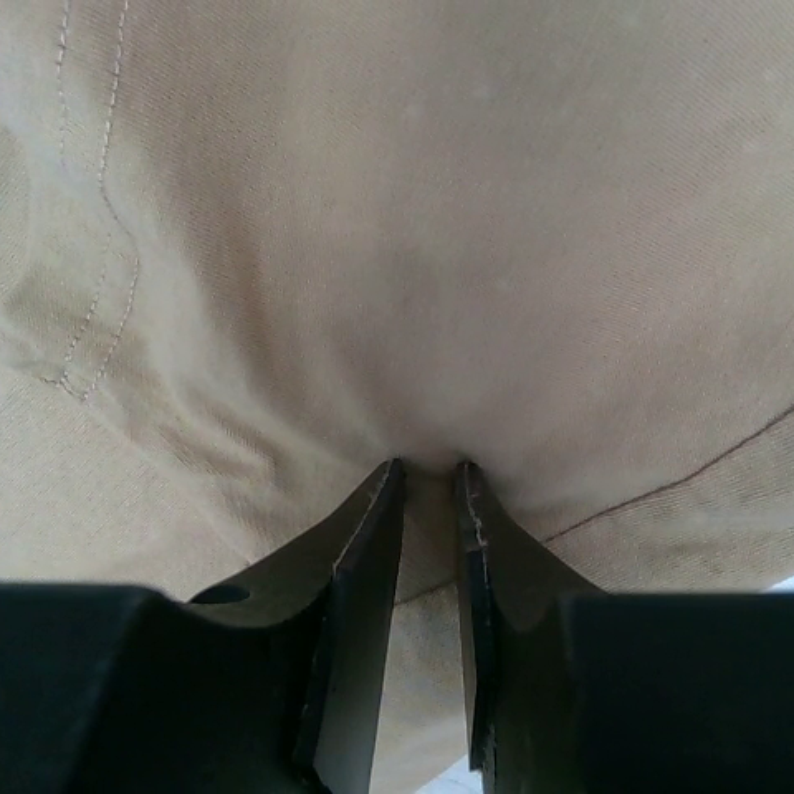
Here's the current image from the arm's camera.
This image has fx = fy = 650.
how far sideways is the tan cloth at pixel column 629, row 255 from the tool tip Should be 3.9 centimeters right.
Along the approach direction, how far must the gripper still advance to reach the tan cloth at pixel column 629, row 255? Looks like 1.8 centimeters.
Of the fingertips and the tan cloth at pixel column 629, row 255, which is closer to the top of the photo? The tan cloth at pixel column 629, row 255 is nearer the top of the photo than the fingertips.
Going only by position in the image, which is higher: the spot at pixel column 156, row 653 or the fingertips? In the image, the fingertips appear higher than the spot at pixel column 156, row 653.
